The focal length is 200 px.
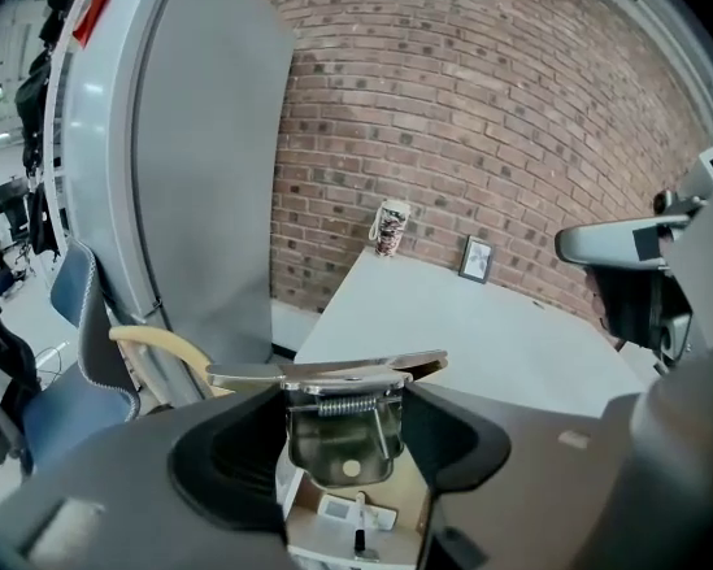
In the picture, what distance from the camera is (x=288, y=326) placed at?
98.8 centimetres

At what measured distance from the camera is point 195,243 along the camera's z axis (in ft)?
1.259

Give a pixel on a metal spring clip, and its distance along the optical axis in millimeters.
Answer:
(338, 439), 73 millimeters

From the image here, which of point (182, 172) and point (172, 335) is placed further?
point (182, 172)

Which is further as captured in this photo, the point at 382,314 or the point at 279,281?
the point at 279,281

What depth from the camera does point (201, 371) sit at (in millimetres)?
236

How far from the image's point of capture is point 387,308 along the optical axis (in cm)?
40.3

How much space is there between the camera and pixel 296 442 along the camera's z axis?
71 millimetres

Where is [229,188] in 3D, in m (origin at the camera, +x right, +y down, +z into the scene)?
(-0.337, -0.265, 0.442)

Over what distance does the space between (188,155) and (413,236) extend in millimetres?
701

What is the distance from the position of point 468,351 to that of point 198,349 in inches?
18.57

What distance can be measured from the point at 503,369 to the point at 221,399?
1.394 ft

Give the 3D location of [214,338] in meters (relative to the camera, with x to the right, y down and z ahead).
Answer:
(-0.455, 0.170, 0.531)

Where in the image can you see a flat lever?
(325, 374)

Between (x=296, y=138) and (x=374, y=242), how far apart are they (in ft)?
1.601

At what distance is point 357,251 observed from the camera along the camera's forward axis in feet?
2.529

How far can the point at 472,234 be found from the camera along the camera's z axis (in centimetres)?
66.2

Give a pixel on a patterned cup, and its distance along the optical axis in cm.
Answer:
[391,227], 59.4 cm

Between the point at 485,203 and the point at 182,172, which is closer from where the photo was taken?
the point at 182,172

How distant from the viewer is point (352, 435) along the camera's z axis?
75 mm
